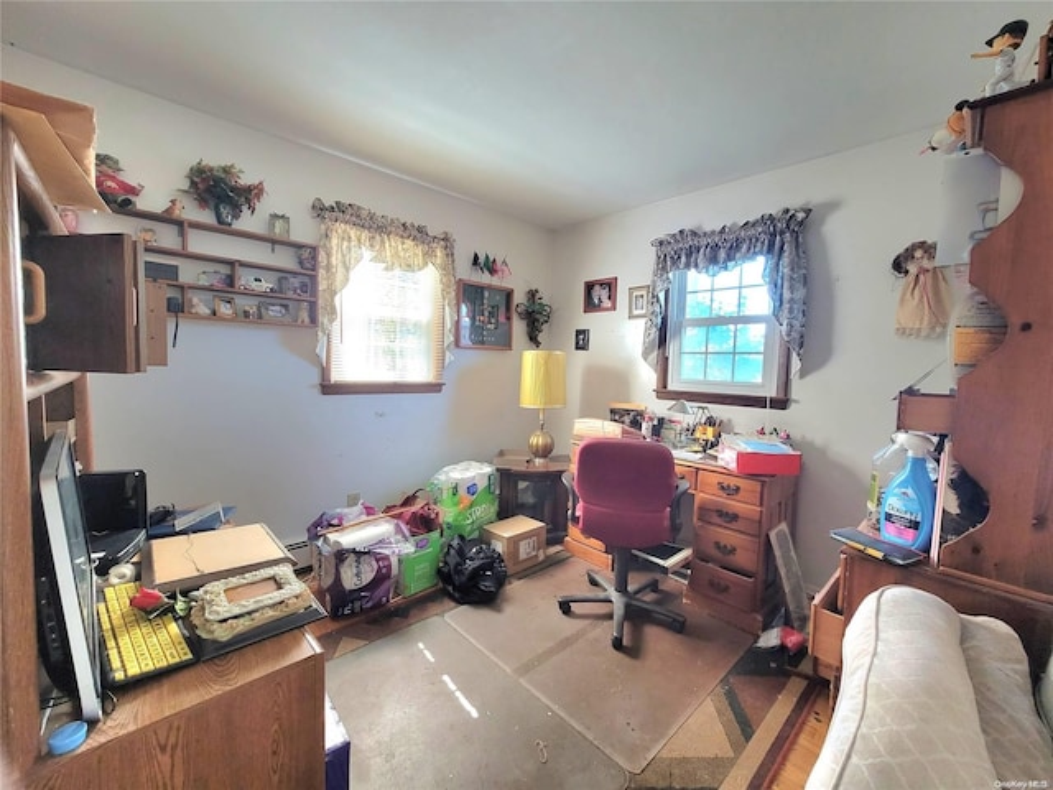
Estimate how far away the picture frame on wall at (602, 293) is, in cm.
348.0
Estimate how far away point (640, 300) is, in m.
3.238
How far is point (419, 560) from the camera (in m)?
2.377
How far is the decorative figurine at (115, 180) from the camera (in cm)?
192.5
